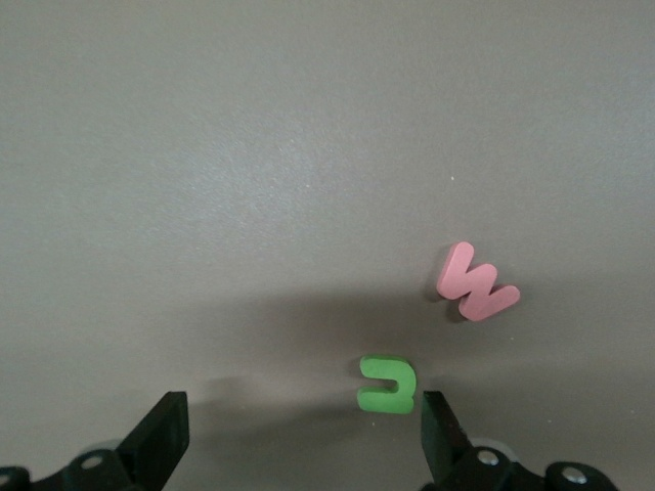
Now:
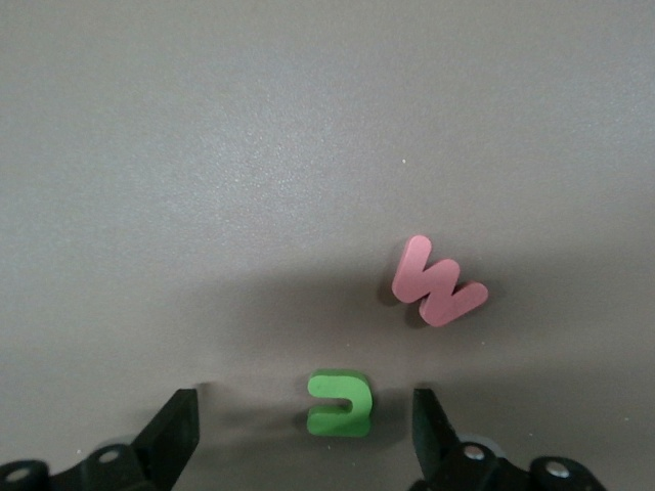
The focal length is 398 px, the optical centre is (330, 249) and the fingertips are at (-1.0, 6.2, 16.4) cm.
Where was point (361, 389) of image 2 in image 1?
[407, 372]
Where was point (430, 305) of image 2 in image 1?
[469, 303]
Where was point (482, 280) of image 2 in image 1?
[515, 283]
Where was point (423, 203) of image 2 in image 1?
[466, 214]
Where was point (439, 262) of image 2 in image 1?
[479, 266]
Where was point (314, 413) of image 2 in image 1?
[364, 392]
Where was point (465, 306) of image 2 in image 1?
[499, 305]
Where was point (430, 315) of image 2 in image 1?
[469, 311]
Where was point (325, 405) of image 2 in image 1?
[374, 385]
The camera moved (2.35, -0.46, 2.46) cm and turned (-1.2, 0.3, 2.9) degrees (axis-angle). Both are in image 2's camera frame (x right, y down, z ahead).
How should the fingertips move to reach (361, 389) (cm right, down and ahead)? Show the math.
In image 1: (407, 372)
Lens distortion: small
With the camera's turn undone = (407, 372) rotated by (1.2, -0.3, -2.9) degrees = (410, 359)
Parallax in x = 410 - 361 = 49 px
Pixels from centre = 410 - 330 = 80 px
Depth = (focal length * move right - pixels from centre * move ahead) / parallax = (398 * 2.35 - 80 * 2.46) / 49 = (935.3 - 196.8) / 49 = 738.5 / 49 = 15.1 cm
Right of the camera = (x - centre x) * depth / focal length = (361 - 330) * 15.1 / 398 = 1.2 cm
Down from the camera = (y - centre y) * depth / focal length = (389 - 249) * 15.1 / 398 = 5.3 cm
From the fingertips = (right, down, depth) - fingertips = (1.2, 5.3, 15.1) - (-1.0, 6.2, 16.4) = (2.2, -0.9, -1.3) cm
Between the fingers? maybe
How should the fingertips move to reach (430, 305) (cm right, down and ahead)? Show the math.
In image 1: (469, 303)
Lens distortion: small
With the camera's turn undone = (469, 303) rotated by (1.2, -0.3, -2.9) degrees = (469, 287)
Parallax in x = 469 - 430 = 39 px
Pixels from centre = 469 - 330 = 139 px
Depth = (focal length * move right - pixels from centre * move ahead) / parallax = (398 * 2.35 - 139 * 2.46) / 39 = (935.3 - 341.94) / 39 = 593.36 / 39 = 15.2 cm
Right of the camera = (x - centre x) * depth / focal length = (430 - 330) * 15.2 / 398 = 3.8 cm
Down from the camera = (y - centre y) * depth / focal length = (305 - 249) * 15.2 / 398 = 2.1 cm
From the fingertips = (right, down, depth) - fingertips = (3.8, 2.1, 15.2) - (-1.0, 6.2, 16.4) = (4.8, -4.1, -1.2) cm
Between the fingers? no
